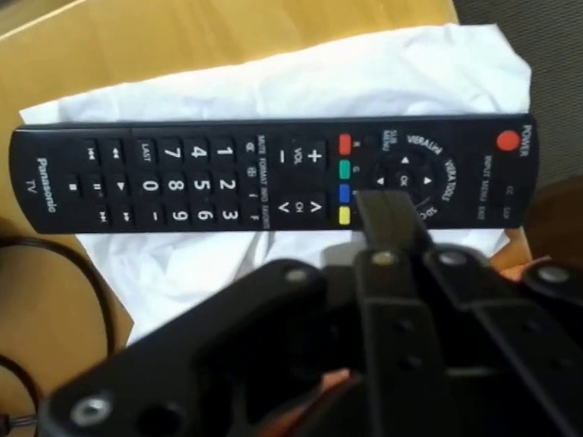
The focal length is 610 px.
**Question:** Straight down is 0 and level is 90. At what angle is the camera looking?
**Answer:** roughly 29 deg

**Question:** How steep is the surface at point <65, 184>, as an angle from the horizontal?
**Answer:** roughly 4 deg

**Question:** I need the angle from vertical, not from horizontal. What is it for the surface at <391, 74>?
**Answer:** roughly 81 deg

